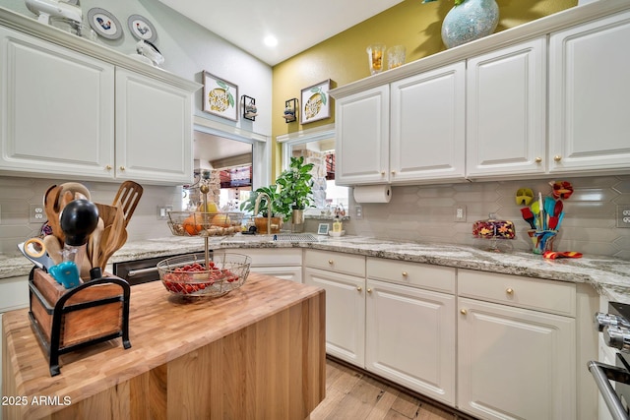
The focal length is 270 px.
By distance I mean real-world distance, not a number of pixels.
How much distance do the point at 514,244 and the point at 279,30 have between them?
289 cm

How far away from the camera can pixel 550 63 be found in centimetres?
154

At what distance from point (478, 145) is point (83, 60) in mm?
2651

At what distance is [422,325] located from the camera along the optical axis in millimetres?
1661

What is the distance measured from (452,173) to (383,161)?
0.52 meters

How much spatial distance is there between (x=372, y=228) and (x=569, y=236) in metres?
1.37

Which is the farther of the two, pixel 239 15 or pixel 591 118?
pixel 239 15

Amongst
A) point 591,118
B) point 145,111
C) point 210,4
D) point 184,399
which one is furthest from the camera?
point 210,4

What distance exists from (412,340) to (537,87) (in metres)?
1.70

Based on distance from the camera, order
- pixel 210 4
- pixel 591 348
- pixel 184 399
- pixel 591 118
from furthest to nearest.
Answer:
pixel 210 4
pixel 591 118
pixel 591 348
pixel 184 399

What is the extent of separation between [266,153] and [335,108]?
1138 millimetres

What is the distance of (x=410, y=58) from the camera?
7.77 feet

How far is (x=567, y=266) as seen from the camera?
4.36 ft

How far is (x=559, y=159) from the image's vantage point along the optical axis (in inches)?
60.1

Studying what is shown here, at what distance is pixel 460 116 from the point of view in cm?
183

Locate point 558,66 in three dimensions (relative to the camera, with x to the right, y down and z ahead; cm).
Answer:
(138, -81, 152)

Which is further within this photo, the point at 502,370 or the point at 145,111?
the point at 145,111

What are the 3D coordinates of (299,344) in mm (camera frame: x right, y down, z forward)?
(-48, 424, 845)

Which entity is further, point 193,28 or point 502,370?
point 193,28

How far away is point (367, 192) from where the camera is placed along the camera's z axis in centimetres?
238

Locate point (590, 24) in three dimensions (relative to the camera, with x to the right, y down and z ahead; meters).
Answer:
(1.48, -1.00, 1.45)

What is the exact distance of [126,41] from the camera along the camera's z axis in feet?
7.30

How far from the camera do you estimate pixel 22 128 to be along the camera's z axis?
1557mm
